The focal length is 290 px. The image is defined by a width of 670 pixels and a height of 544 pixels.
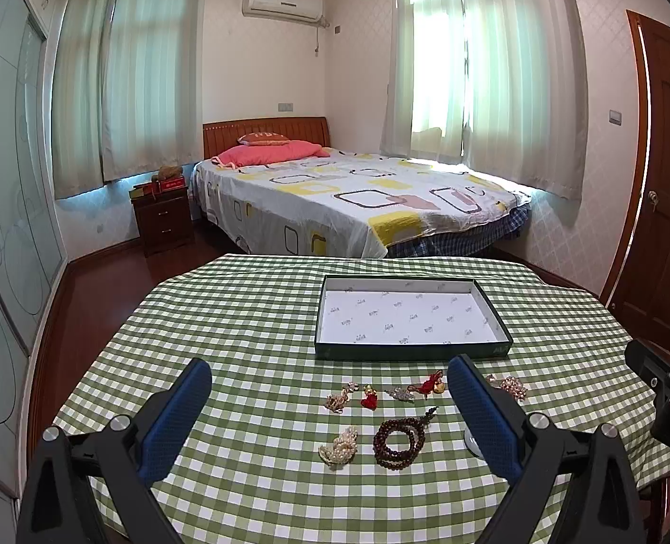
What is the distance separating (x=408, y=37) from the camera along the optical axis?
5.540ft

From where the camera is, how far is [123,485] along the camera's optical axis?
4.0cm

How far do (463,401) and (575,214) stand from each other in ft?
6.436

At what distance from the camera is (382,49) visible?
6.609 feet

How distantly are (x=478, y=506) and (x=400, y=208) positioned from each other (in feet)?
2.812

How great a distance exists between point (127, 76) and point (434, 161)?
99.14 inches

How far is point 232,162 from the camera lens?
6.543ft

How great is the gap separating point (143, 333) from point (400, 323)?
0.490 metres

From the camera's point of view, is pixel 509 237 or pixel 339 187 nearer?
pixel 339 187

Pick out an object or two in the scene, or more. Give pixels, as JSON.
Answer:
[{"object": "dark bead bracelet", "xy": [398, 440]}]

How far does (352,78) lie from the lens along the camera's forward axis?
7.907 feet

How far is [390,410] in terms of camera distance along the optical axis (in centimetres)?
35.0

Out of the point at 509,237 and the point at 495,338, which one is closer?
the point at 495,338

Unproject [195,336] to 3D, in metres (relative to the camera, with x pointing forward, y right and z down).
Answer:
(0.472, -0.249, 0.115)

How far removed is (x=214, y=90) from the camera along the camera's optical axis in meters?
2.084

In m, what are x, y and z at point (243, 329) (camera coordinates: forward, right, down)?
(0.493, -0.162, 0.102)

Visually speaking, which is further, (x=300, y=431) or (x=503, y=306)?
(x=503, y=306)

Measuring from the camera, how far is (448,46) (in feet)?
4.903
